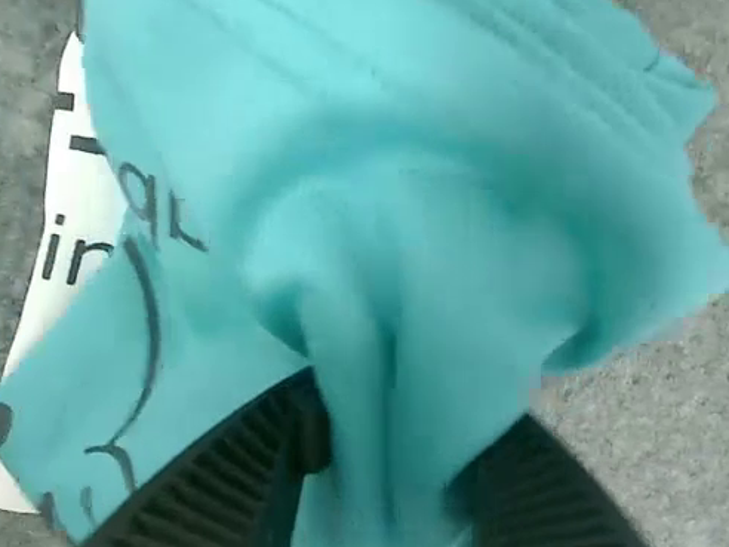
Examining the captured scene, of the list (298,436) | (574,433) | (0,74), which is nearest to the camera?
(298,436)

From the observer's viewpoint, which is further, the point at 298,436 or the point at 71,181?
the point at 71,181

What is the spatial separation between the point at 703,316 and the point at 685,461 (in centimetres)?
7.0

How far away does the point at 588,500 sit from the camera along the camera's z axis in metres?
0.093

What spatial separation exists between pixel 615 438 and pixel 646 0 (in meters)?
0.177

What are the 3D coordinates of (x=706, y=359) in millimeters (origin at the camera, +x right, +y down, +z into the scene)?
(150, 38, 289)

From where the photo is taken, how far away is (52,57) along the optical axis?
19.4 cm

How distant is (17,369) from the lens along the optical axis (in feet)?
0.557

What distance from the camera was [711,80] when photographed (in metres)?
0.256

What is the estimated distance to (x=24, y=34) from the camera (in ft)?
0.626

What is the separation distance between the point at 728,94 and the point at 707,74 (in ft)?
0.044

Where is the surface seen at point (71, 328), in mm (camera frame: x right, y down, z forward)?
(-71, 13, 166)

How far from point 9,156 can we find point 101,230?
1.99 inches

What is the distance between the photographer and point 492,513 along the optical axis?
0.092 m

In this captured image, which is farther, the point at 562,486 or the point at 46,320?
the point at 46,320

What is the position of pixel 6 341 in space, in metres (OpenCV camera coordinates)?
(-0.110, 0.021, 0.211)

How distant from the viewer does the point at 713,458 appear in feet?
1.002

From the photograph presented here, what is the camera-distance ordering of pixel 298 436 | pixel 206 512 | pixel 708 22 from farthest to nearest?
pixel 708 22, pixel 298 436, pixel 206 512

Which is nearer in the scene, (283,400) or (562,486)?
(562,486)

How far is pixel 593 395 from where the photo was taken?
0.279 metres

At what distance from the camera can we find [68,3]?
19.2 centimetres

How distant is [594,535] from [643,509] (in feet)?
0.810
